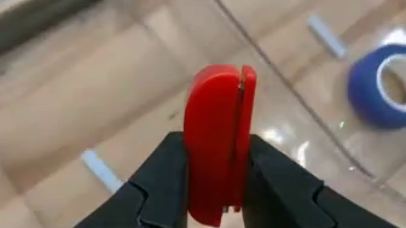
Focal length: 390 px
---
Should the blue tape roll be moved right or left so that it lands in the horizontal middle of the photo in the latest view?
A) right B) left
B) left
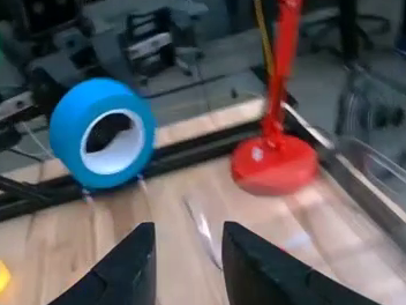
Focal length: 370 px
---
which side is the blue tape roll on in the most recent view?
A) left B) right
A) left
